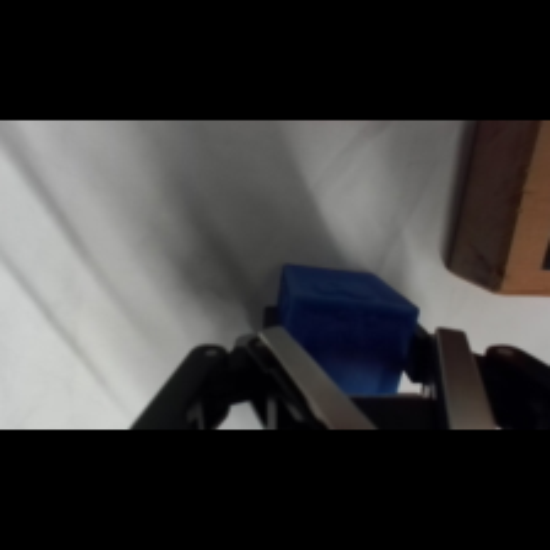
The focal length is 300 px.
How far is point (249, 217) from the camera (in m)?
0.163
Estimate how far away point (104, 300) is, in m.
0.172
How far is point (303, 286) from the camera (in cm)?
13.3
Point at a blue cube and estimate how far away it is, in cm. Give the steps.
Position in the image: (357, 327)
Edge pixels: (283, 325), (410, 339)
Apparent span = sqrt((410 - 283)**2 + (339 - 325)**2) = 128 px
Real span ~ 5.4 cm
Distance = focal length * real span / apparent span = 300 * 5.4 / 128 = 12.7 cm
